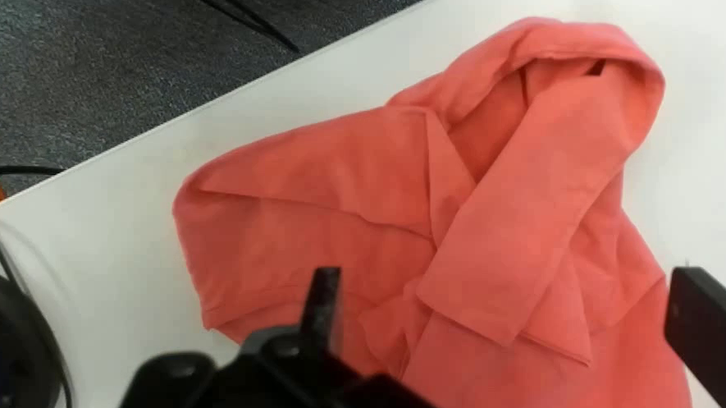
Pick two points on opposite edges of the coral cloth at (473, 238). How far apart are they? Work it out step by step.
True span ≈ 29.2 cm
Edges: (186, 266), (633, 223)
Apparent span = √((633 − 186)² + (266 − 223)²) = 449 px
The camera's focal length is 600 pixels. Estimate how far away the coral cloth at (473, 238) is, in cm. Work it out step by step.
Distance from the camera = focal length × true span ÷ apparent span = 600 × 29.2 ÷ 449 = 39.0 cm
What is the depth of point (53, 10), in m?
1.129
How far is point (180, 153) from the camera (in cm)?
40.0
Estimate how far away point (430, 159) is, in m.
0.362
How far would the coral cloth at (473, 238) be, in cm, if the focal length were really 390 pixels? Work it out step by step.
Distance from the camera = focal length × true span ÷ apparent span = 390 × 29.2 ÷ 449 = 25.4 cm
